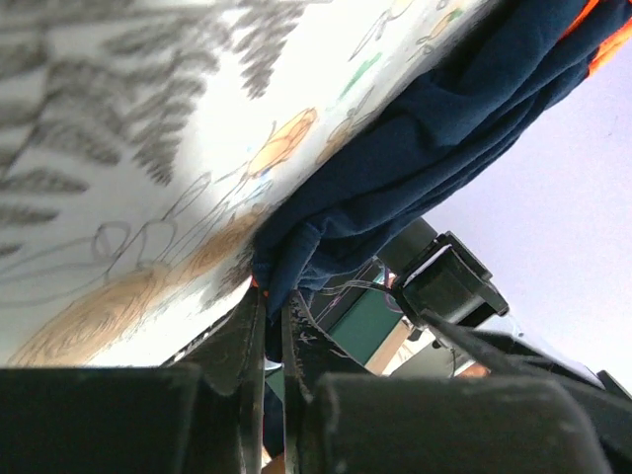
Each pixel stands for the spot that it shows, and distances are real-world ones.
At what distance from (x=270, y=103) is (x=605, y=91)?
2.134 feet

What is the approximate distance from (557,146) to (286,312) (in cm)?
64.1

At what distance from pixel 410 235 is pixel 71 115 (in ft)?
1.38

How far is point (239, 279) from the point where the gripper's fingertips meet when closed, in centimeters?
4.0

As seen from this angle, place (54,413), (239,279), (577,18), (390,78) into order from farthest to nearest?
1. (239,279)
2. (577,18)
3. (390,78)
4. (54,413)

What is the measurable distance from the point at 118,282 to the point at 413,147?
0.320 feet

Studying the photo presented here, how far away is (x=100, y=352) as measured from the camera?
0.10 meters

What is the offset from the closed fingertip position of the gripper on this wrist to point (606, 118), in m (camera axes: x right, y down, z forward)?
(0.394, -0.176, 0.438)

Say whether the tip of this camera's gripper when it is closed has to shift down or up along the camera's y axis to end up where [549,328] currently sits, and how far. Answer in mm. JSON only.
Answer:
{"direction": "down", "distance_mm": 135}

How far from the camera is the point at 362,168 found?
136mm

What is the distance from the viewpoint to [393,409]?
3.2 centimetres

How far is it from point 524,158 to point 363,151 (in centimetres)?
61.0

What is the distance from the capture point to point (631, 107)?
56.8cm

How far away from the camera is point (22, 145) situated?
1.40 inches

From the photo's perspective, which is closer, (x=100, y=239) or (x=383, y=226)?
(x=100, y=239)

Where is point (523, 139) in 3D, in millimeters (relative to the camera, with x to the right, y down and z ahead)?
(303, -143, 651)

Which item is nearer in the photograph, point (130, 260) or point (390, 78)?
point (130, 260)

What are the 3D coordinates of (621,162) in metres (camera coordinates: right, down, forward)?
(0.405, -0.099, 0.600)

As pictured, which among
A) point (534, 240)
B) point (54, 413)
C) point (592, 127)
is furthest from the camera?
point (534, 240)

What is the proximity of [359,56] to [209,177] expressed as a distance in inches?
1.51

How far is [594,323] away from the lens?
705 mm

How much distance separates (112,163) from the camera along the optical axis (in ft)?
0.16

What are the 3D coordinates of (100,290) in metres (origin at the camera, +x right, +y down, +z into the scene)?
(-0.040, 0.010, 0.074)

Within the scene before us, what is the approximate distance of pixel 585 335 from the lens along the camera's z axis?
0.72m

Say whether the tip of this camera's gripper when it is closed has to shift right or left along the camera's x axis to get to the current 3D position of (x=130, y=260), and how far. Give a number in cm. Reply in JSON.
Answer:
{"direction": "left", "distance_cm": 1.8}

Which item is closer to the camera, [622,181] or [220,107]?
[220,107]

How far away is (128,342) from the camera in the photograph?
120mm
